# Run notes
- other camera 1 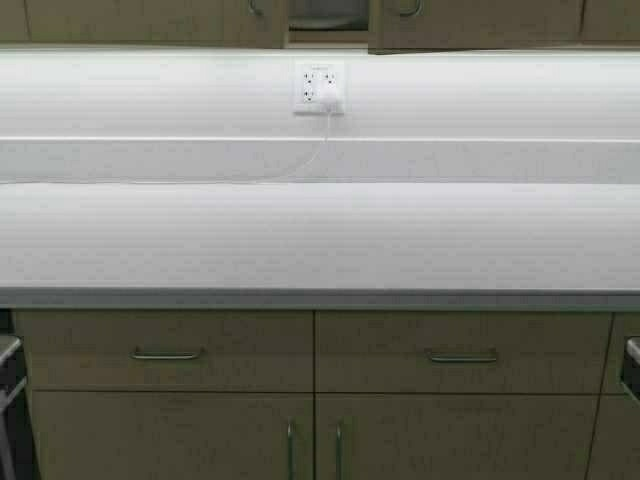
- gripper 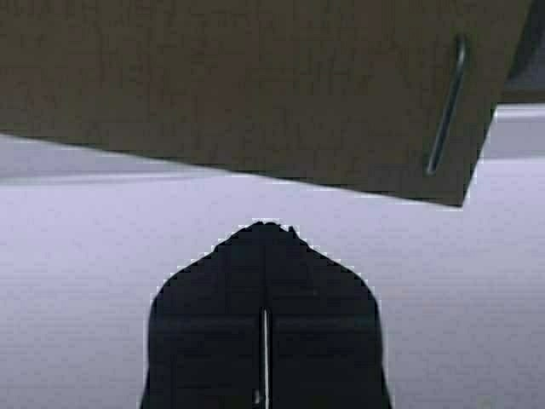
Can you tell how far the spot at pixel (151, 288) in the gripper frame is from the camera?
roughly 750 mm
